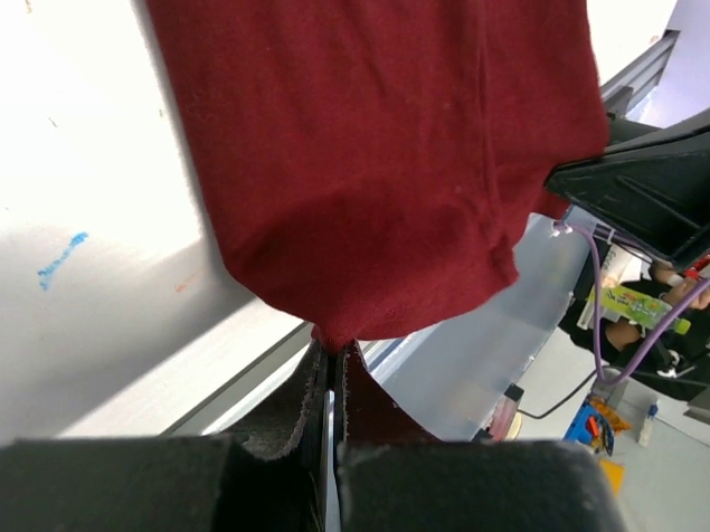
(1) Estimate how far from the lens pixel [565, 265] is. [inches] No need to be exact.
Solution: Around 27 inches.
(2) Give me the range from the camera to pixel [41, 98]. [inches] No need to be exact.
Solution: Around 4 inches.
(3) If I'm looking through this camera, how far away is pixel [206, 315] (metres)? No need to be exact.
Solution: Around 0.15 metres.
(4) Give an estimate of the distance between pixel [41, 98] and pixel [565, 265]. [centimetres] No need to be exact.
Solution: Around 71 centimetres.
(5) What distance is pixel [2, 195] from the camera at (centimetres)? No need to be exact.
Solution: Around 9 centimetres.
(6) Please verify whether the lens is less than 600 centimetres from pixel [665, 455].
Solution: Yes.
